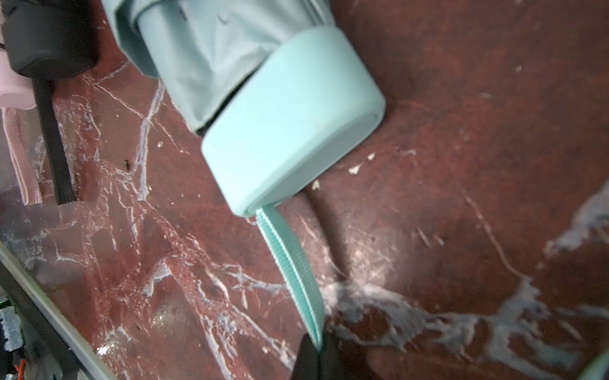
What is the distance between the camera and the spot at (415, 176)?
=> 7.8 centimetres
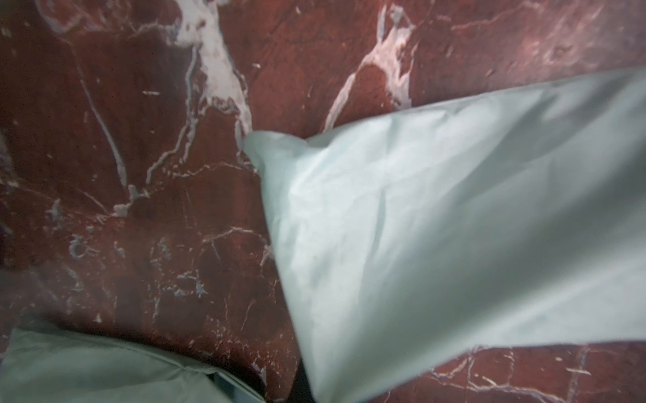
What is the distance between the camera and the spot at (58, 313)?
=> 15.2 centimetres
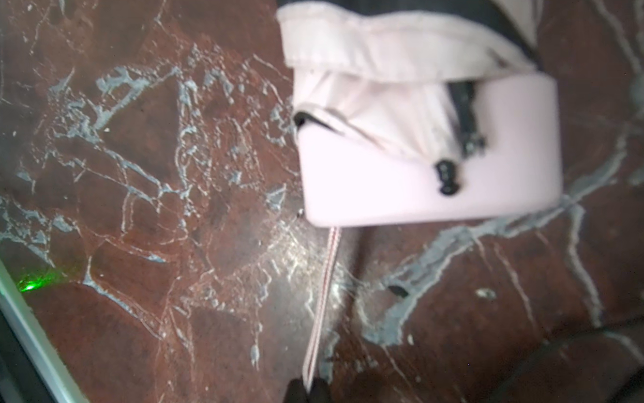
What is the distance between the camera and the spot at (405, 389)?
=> 9.5 centimetres
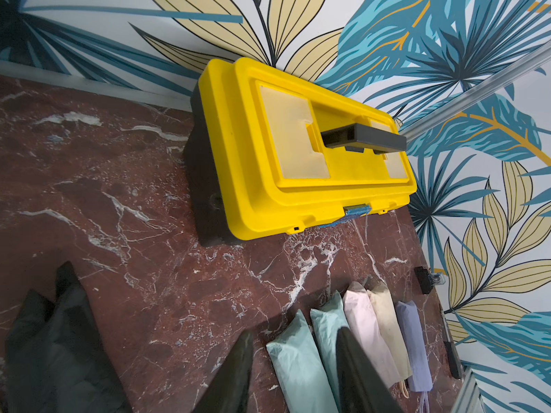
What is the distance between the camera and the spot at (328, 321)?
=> 37.2 centimetres
